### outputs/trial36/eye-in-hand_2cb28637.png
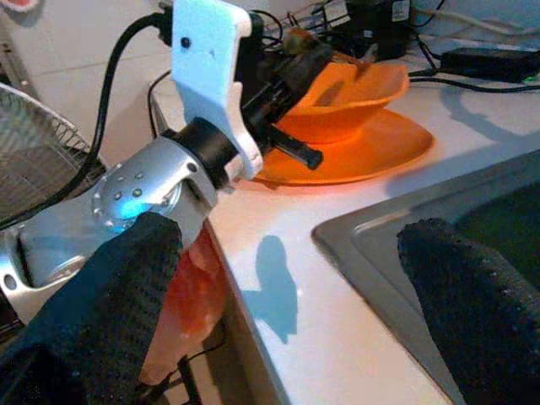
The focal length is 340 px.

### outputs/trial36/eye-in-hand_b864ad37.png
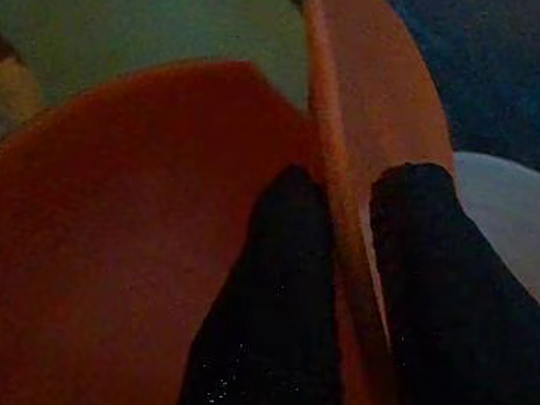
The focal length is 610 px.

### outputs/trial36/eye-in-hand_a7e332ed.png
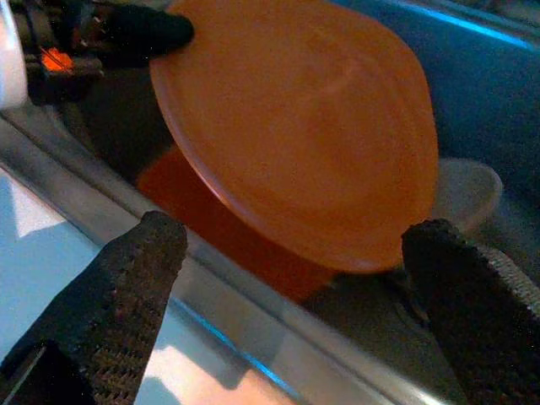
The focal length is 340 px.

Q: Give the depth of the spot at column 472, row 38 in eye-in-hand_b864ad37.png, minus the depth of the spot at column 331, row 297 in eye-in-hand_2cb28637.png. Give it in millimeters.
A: 107 millimetres
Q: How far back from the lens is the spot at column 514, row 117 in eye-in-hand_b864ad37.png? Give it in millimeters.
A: 349 millimetres
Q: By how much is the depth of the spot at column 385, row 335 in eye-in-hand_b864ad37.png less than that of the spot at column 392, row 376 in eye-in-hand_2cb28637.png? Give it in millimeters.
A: 83 millimetres
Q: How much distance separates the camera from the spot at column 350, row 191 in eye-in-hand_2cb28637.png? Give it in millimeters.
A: 302 millimetres
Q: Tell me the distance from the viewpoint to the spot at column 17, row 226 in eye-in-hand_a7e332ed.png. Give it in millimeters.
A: 156 millimetres
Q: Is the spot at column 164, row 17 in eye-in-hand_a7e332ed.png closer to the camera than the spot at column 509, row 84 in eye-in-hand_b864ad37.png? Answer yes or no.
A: yes
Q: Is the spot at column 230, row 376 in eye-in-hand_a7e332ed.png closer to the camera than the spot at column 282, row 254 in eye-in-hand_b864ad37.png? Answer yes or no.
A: no
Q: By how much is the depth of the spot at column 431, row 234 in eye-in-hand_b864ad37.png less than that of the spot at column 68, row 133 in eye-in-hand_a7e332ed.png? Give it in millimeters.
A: 120 millimetres
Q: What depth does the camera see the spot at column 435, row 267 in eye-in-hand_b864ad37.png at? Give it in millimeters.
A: 72 millimetres
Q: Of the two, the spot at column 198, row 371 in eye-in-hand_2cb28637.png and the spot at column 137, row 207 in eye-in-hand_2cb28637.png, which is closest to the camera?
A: the spot at column 137, row 207 in eye-in-hand_2cb28637.png
